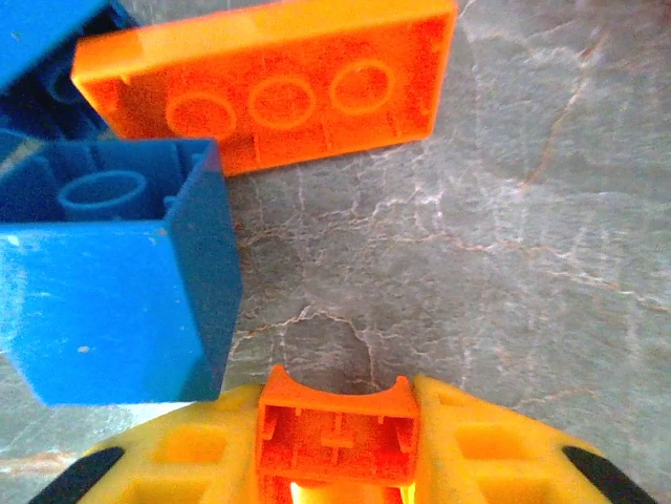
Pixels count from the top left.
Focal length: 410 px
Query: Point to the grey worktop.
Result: (503, 263)
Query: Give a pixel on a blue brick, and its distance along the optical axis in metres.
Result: (115, 305), 0.060 m
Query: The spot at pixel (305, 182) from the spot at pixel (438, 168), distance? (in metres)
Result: 0.032
